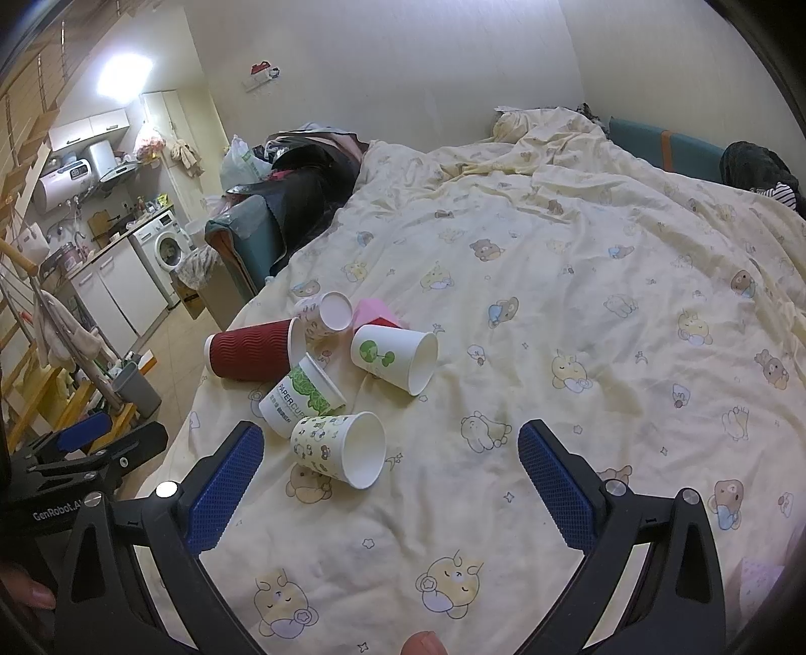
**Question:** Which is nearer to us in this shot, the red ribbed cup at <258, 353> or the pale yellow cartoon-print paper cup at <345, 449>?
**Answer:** the pale yellow cartoon-print paper cup

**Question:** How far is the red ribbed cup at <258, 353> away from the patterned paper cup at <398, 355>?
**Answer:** approximately 0.172m

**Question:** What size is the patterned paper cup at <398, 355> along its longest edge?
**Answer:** approximately 0.096m

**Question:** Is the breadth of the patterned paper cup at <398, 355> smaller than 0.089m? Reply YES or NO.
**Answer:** YES

